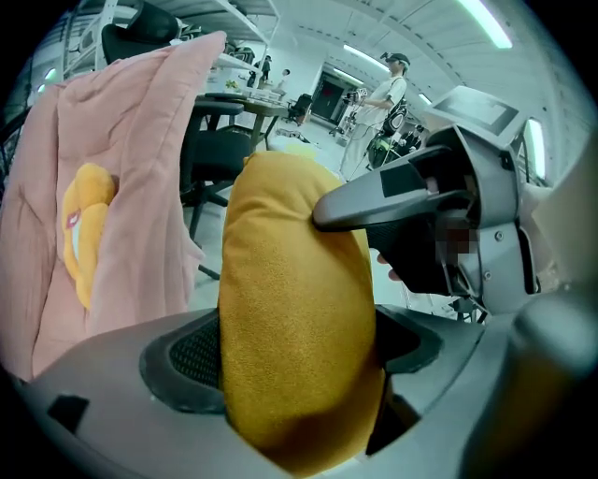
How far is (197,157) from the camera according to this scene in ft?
1.472

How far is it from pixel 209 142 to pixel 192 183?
0.269m

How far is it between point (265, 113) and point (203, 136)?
0.413 m

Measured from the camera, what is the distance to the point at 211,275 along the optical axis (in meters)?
0.589

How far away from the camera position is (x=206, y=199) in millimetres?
736

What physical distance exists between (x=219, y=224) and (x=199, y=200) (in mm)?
185

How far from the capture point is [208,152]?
49.6 cm

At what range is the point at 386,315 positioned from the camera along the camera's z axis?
0.263ft

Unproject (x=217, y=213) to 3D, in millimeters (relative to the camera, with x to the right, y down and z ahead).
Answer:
(-540, -164, 829)

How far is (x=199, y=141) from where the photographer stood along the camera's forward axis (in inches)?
20.80

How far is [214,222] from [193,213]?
14.6 centimetres

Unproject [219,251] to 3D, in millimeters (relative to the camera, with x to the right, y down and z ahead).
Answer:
(-444, 66, 703)

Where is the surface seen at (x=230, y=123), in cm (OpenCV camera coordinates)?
(-70.2, -114.7, 108.8)

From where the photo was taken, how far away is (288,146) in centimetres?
144.6

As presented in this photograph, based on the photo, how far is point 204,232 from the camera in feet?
2.388

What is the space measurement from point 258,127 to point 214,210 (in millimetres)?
653

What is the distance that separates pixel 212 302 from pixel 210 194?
23.77 inches

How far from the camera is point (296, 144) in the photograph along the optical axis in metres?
1.562
